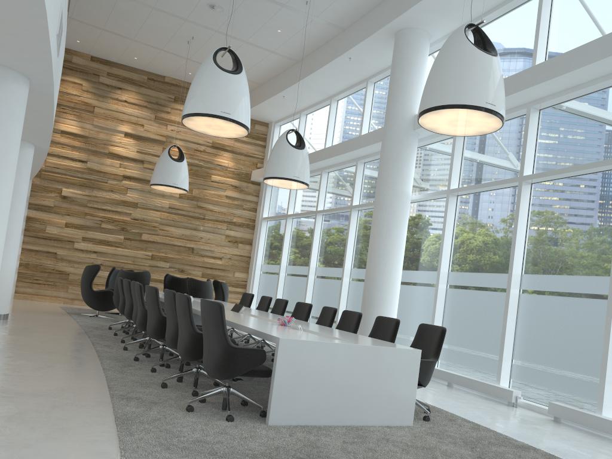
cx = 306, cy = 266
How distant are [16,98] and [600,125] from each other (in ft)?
22.8

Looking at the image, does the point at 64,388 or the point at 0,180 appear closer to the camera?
the point at 64,388

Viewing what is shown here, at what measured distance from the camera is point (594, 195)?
667cm

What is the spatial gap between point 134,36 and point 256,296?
765 cm

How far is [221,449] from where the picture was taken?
3588mm

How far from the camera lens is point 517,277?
7.57 meters

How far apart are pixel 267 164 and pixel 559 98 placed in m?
4.90

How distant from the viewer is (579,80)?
682 cm

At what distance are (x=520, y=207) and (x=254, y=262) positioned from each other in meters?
9.58

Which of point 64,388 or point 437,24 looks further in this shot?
point 437,24

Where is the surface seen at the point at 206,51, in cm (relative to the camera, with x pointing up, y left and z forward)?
(529, 246, 1308)

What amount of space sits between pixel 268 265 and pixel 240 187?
2503 mm

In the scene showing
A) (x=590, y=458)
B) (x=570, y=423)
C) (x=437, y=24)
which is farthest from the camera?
(x=437, y=24)

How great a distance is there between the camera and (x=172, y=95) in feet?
49.7

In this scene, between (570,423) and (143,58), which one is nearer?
(570,423)

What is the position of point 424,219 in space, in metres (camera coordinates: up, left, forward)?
(0.88, -2.19, 9.84)

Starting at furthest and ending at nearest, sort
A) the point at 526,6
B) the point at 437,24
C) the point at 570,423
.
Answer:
the point at 437,24 > the point at 526,6 > the point at 570,423

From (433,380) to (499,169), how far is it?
3502mm

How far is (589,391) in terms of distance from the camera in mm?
6365

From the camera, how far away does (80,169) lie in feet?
46.4

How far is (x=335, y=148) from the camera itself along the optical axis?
1213cm

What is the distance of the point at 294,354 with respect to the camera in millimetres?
4488

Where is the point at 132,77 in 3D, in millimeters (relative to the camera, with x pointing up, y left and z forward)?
(5213, 4792, 14678)
